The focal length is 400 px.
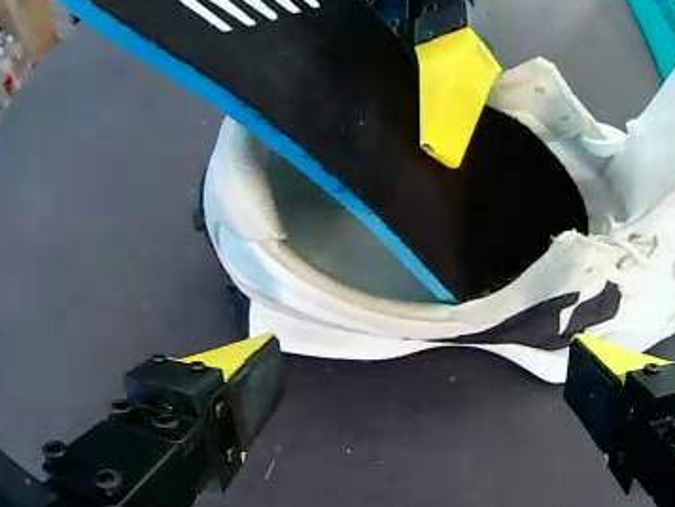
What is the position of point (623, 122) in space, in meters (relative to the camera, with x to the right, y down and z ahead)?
(0.243, -0.110, 0.265)

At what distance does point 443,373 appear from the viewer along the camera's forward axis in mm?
192

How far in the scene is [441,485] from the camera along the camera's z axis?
16.9 centimetres

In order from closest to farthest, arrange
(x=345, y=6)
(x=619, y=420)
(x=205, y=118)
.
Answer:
(x=619, y=420) → (x=345, y=6) → (x=205, y=118)

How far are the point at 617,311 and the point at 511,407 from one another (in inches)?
2.93

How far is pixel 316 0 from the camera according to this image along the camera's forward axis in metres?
0.086

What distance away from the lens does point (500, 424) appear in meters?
0.179

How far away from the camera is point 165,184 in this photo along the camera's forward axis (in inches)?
9.26

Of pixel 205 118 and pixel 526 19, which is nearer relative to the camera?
pixel 205 118

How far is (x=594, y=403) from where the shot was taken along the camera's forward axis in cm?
7.7

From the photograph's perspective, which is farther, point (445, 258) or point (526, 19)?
point (526, 19)

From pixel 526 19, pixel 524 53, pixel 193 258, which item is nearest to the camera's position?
pixel 193 258

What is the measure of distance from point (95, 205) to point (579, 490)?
0.332m

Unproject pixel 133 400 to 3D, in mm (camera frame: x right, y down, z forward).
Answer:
(-45, 32, 74)

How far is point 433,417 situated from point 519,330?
0.066 metres

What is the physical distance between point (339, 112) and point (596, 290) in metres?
0.122

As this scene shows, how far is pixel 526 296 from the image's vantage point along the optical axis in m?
0.118

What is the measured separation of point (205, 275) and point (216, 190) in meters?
0.106

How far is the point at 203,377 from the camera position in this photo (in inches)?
3.19

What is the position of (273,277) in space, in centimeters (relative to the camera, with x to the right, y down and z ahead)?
(-2.1, 0.8, 12.6)

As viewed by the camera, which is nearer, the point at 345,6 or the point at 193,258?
the point at 345,6

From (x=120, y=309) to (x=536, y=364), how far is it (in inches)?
8.77

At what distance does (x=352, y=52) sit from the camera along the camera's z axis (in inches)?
3.64
